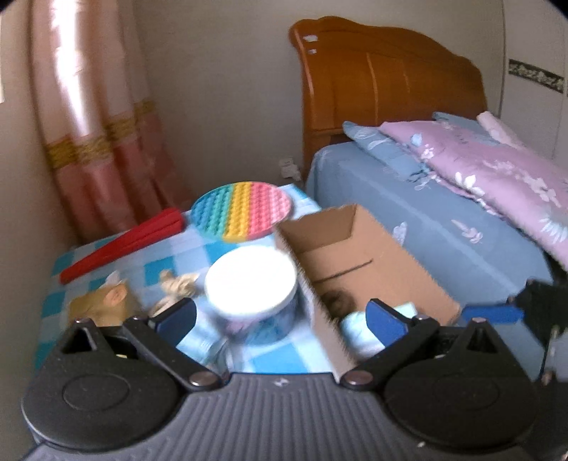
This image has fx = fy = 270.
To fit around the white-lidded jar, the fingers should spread 9 cm.
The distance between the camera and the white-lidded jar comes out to 26 cm.
